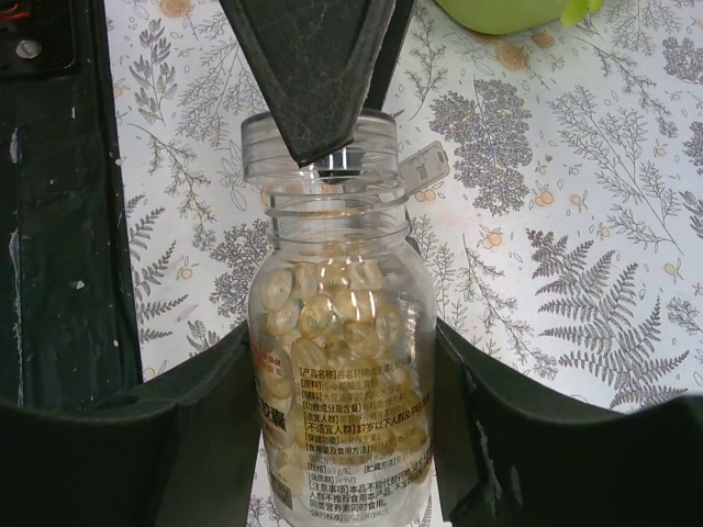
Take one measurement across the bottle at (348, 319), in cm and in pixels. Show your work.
Real size ≈ 4.7 cm
Endpoints: (249, 323), (434, 316)
Size in the image = √((434 − 249)² + (323 − 316)²) = 185 px
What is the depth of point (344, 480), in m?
0.10
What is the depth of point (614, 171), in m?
0.36
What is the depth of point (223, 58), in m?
0.37
